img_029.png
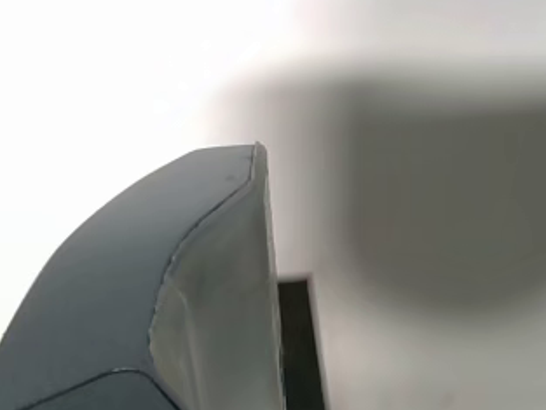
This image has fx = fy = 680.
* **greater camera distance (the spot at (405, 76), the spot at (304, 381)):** the spot at (304, 381)
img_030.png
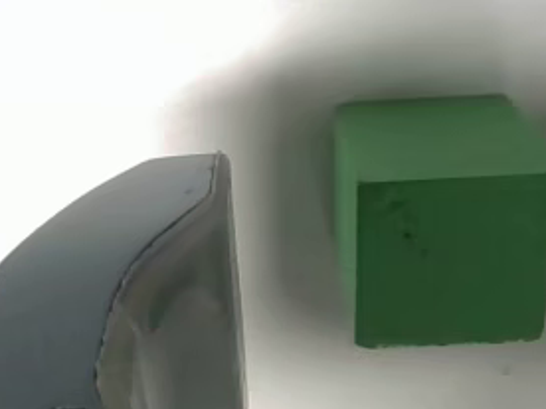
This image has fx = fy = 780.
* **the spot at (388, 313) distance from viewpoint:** 0.156 m
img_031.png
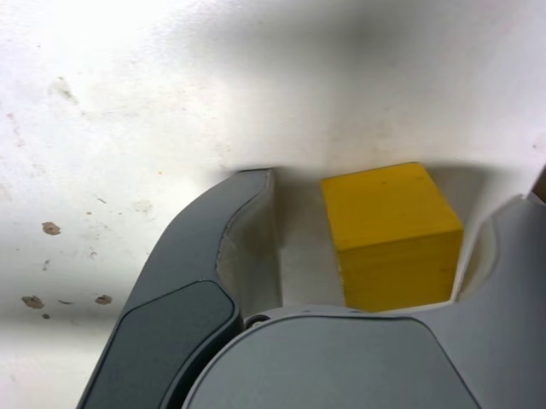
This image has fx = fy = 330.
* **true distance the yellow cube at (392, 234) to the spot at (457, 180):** 0.056 m
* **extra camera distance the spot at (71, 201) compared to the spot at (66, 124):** 0.022 m
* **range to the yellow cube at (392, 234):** 0.106 m
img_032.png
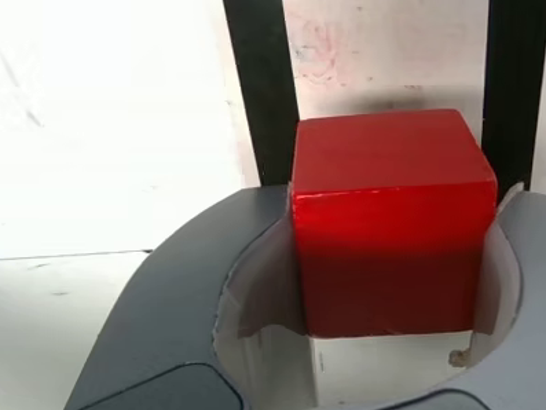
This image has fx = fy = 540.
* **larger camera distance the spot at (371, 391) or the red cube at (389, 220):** the spot at (371, 391)
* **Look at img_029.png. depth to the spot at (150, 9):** 0.191 m
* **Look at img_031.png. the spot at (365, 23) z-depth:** 0.101 m
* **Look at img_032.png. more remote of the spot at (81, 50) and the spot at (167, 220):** the spot at (167, 220)
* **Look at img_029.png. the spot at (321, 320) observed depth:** 0.249 m
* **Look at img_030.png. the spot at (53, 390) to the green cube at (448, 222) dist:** 0.091 m
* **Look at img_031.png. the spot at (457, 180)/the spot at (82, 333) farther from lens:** the spot at (82, 333)
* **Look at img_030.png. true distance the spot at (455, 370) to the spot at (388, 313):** 0.073 m
